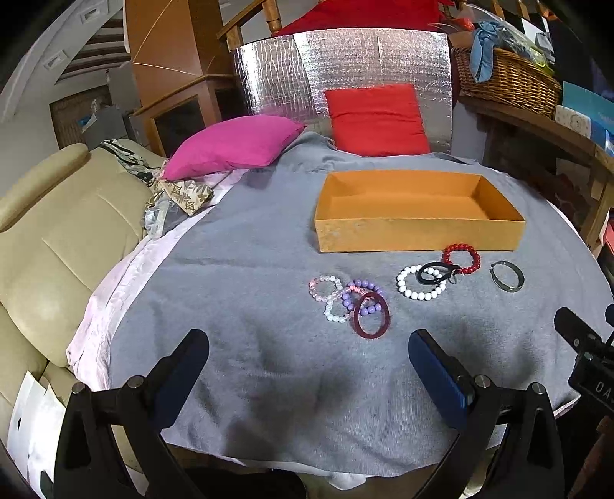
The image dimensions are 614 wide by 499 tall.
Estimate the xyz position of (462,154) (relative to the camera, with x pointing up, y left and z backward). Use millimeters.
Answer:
(577, -828, -947)

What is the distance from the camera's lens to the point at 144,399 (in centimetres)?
5.4

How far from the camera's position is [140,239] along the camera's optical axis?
1.958 feet

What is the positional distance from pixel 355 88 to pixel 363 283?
98.2 centimetres

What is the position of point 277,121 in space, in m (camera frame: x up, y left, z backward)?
(0.466, 0.095, -0.667)

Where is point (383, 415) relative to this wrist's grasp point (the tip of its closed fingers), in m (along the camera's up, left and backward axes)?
(-0.118, -0.078, -0.062)

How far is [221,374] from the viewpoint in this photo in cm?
24.8

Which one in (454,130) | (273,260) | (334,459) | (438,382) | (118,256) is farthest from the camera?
(454,130)

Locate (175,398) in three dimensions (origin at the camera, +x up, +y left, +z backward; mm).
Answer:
(-50, 49, -68)

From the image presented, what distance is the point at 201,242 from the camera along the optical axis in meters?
0.472

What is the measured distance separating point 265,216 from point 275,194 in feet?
0.372

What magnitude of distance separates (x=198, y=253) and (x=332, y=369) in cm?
34.7

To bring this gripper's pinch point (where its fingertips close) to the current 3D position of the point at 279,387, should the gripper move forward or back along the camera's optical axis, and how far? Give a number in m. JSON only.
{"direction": "forward", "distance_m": 0.100}

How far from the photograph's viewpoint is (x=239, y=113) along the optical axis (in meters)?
0.960

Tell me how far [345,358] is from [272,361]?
84 millimetres

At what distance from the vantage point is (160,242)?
1.778 feet

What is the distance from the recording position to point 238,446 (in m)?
0.189

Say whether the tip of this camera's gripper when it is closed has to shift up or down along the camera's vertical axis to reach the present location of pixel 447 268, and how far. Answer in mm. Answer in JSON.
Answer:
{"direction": "up", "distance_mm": 29}

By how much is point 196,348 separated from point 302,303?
221mm

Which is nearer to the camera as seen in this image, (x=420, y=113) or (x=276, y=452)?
(x=276, y=452)

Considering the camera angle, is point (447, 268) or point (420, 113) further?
point (420, 113)

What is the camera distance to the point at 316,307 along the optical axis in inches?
11.77

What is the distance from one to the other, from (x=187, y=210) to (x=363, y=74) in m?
0.933

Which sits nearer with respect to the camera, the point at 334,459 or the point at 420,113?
the point at 334,459

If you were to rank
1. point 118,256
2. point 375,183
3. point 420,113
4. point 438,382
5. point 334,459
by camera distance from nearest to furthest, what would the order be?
1. point 438,382
2. point 334,459
3. point 375,183
4. point 118,256
5. point 420,113

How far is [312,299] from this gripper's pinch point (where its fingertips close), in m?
0.179

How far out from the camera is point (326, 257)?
1.218 feet
